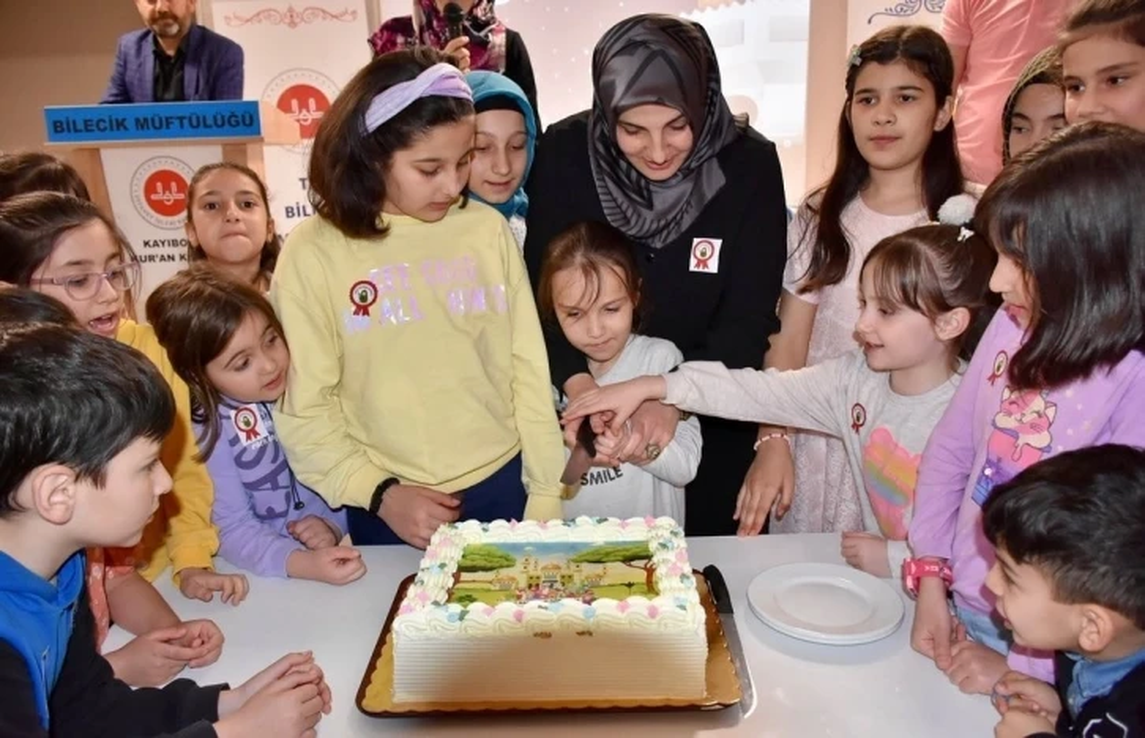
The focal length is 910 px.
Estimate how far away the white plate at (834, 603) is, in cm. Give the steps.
Edge pixels: (748, 603), (904, 604)
Real span ≈ 25.4 cm
Apparent span = √((904 - 748)² + (604 - 603)²) = 156 px
Depth = focal length × real span / apparent span = 910 × 25.4 / 156 = 148.2 cm
